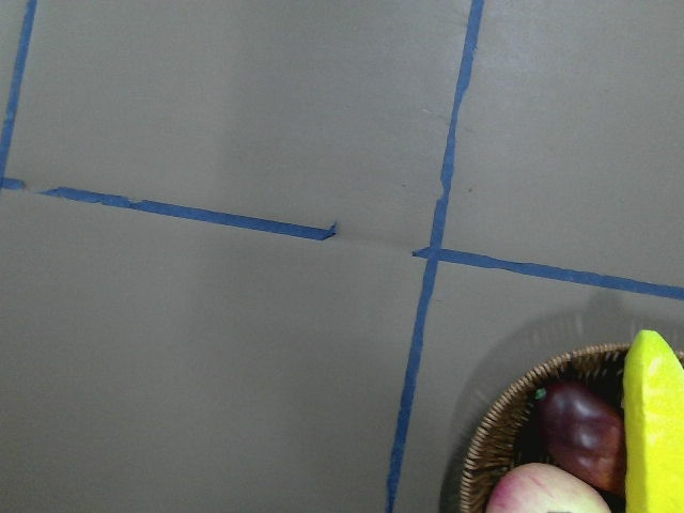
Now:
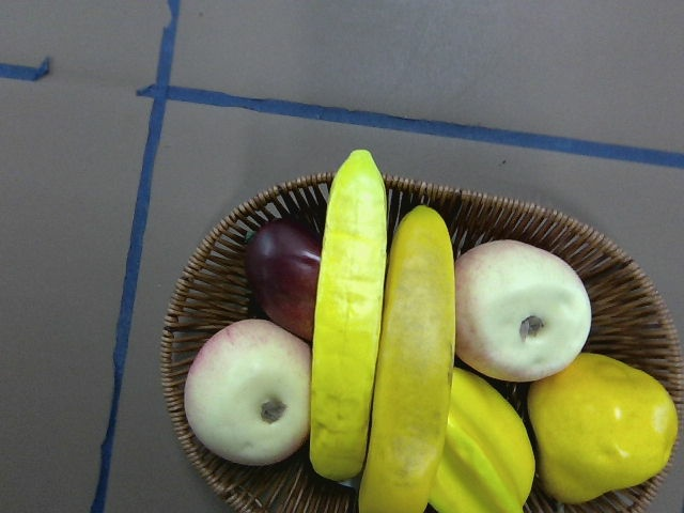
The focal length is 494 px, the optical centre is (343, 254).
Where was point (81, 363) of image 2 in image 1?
[358, 487]
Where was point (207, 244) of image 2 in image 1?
[506, 399]
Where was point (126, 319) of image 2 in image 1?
[400, 448]
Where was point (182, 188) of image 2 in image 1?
[451, 337]
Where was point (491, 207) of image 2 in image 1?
out of view
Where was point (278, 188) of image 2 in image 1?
[570, 355]
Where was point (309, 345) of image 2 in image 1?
[600, 492]
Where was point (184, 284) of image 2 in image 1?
[484, 433]
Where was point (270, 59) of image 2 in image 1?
[530, 230]
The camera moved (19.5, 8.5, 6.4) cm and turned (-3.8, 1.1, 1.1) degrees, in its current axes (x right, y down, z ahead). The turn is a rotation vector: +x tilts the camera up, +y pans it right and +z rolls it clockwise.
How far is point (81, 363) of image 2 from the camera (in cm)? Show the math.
Same point in image 1: (358, 487)
Lens distortion: small
Without the rotation = (358, 487) rotated by (3.8, -1.1, -1.1) degrees = (352, 448)
Disparity in x = 352 − 81 = 271 px
Pixels from centre = 352 − 343 = 9 px
Depth = (focal length × move right − pixels from centre × move ahead) ÷ disparity = (494 × 19.5 − 9 × 6.4) ÷ 271 = (9633 − 57.6) ÷ 271 = 9575.4 ÷ 271 = 35.3 cm
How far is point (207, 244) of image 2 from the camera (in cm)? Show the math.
Same point in image 1: (506, 399)
Lens distortion: small
Without the rotation = (506, 399) rotated by (3.8, -1.1, -1.1) degrees = (495, 360)
Disparity in x = 495 − 207 = 288 px
Pixels from centre = 495 − 343 = 152 px
Depth = (focal length × move right − pixels from centre × move ahead) ÷ disparity = (494 × 19.5 − 152 × 6.4) ÷ 288 = (9633 − 972.8) ÷ 288 = 8660.2 ÷ 288 = 30.1 cm
